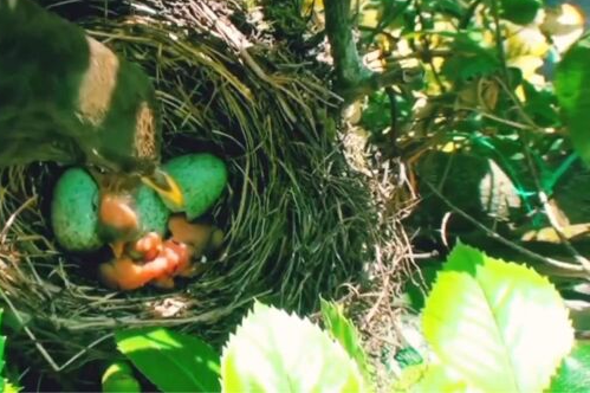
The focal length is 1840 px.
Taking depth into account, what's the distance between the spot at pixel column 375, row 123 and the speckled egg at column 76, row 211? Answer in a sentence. Going straight from the spot at pixel column 375, row 123 to the speckled egg at column 76, row 211 covers 10.8 cm.
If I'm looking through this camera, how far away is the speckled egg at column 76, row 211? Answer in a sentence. The speckled egg at column 76, row 211 appears at a camera distance of 62.9 cm.
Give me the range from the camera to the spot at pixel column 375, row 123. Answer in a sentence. The camera sees the spot at pixel column 375, row 123 at a depth of 63.8 cm.
